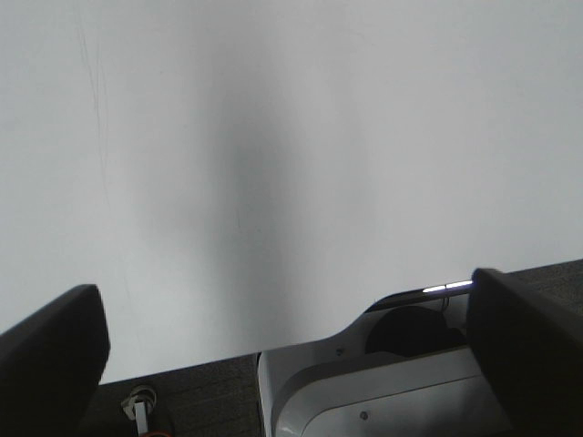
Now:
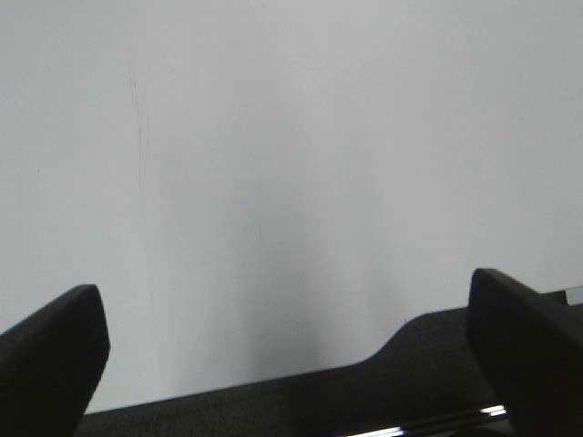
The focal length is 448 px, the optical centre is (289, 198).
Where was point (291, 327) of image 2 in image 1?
[266, 310]
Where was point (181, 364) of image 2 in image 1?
[162, 346]
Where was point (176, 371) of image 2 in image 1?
[157, 353]
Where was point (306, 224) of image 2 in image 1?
[284, 210]
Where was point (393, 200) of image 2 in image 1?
[373, 185]
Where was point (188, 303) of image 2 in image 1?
[164, 291]
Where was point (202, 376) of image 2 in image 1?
[182, 355]
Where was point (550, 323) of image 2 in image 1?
on the gripper
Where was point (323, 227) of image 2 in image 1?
[301, 213]
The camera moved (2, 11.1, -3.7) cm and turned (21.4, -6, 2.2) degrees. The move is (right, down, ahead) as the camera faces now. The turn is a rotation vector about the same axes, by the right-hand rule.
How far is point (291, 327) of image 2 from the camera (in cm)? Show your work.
In image 1: (266, 310)
Lens distortion: small
Without the rotation = (266, 310) rotated by (-21.4, 6, -2.2) degrees = (322, 517)
Disparity in y = 517 − 327 = 190 px
Pixels from centre = 517 − 198 = 319 px
Depth = (focal length × move down − pixels from centre × move ahead) / disparity = (448 × 11.1 − 319 × (-3.7)) / 190 = (4972.8 − (-1180.3)) / 190 = 6153.1 / 190 = 32.4 cm
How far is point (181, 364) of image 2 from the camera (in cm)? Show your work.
In image 1: (162, 346)
Lens distortion: small
Without the rotation = (162, 346) rotated by (-21.4, 6, -2.2) degrees = (199, 567)
Disparity in y = 567 − 364 = 203 px
Pixels from centre = 567 − 198 = 369 px
Depth = (focal length × move down − pixels from centre × move ahead) / disparity = (448 × 11.1 − 369 × (-3.7)) / 203 = (4972.8 − (-1365.3)) / 203 = 6338.1 / 203 = 31.2 cm
